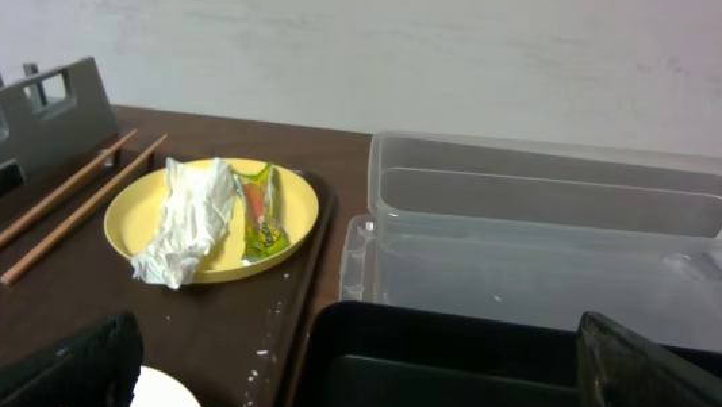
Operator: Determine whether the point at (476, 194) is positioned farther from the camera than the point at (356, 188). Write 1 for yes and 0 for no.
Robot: 0
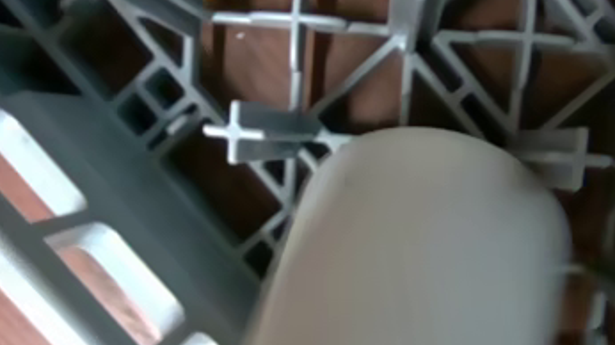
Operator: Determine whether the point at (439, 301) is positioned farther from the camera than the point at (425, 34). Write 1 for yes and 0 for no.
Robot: 0
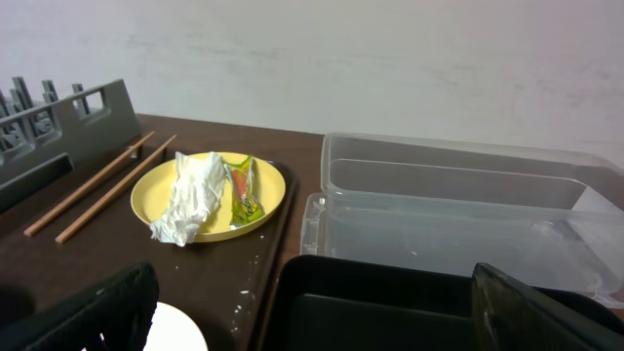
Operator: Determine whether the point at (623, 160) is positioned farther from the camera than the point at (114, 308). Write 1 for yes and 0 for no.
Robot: 1
